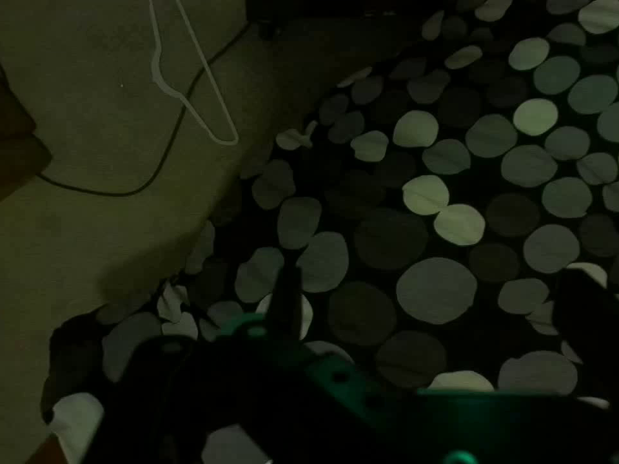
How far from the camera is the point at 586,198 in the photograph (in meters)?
0.49

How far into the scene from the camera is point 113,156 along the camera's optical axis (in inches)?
52.56

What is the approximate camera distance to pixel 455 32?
0.60 meters

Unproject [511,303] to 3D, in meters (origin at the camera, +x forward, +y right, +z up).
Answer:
(0.522, 0.229, -0.081)

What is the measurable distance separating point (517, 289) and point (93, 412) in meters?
0.60

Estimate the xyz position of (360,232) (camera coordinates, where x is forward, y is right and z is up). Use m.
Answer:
(0.569, 0.062, -0.001)

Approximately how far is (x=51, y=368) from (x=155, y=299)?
20.6 centimetres

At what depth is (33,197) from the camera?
1407 mm

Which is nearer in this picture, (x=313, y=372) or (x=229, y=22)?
(x=313, y=372)

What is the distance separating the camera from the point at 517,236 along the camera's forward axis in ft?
1.66

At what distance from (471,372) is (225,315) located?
0.33 m

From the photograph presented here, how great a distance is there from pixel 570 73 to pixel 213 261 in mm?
521

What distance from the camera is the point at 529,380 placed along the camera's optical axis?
0.55 meters

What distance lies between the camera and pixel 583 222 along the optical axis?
0.49m

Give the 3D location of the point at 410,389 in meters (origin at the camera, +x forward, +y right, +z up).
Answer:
(0.551, 0.119, -0.186)

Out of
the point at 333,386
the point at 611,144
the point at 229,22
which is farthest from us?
the point at 229,22

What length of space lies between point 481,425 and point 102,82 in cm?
139.7

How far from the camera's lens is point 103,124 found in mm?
1315

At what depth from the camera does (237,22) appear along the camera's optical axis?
1.20m

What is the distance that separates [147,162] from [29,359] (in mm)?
775

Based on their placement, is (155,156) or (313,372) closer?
(313,372)

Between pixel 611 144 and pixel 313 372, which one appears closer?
pixel 313 372

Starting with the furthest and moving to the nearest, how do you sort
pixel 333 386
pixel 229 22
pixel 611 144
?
pixel 229 22 → pixel 611 144 → pixel 333 386
